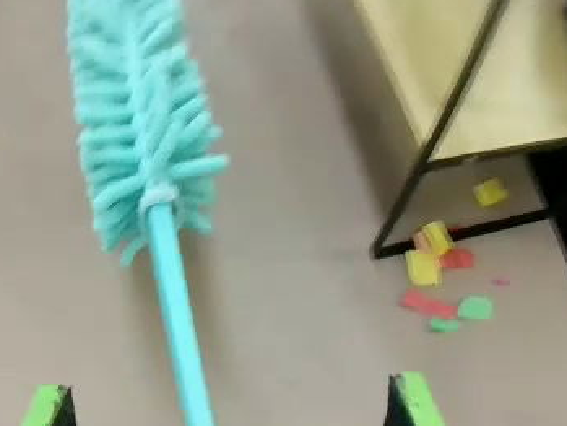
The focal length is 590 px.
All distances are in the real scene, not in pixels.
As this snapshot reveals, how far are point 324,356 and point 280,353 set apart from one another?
38 mm

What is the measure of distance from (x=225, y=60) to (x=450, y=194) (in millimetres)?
282

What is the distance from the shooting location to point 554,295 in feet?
1.774

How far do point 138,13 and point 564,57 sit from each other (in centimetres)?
36.7

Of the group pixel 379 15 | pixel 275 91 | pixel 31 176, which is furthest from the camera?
pixel 275 91

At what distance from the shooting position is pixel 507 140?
415 millimetres

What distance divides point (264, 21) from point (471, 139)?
0.342 metres

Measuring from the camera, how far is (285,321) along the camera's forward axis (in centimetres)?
51.0

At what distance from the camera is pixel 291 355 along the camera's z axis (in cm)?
49.7

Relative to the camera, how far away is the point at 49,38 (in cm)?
63.5

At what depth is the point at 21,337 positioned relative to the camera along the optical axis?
0.480 meters

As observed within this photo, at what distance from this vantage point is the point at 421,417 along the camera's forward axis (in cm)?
11.9

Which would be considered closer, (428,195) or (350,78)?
(428,195)

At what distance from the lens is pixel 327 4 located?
2.250ft

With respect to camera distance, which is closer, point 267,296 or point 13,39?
point 267,296

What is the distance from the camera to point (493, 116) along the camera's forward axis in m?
0.425

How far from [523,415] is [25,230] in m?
0.502

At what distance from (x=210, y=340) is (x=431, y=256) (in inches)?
8.64

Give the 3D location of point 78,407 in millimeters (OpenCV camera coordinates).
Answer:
(-171, 167, 458)

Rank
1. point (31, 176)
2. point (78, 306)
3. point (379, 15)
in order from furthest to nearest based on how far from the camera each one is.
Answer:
point (31, 176) → point (78, 306) → point (379, 15)

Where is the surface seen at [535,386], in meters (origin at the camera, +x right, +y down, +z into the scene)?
(0.239, 0.158, 0.499)

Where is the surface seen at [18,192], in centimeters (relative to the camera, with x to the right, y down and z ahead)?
(-26.4, -2.1, 54.4)

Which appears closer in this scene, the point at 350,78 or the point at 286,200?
the point at 286,200
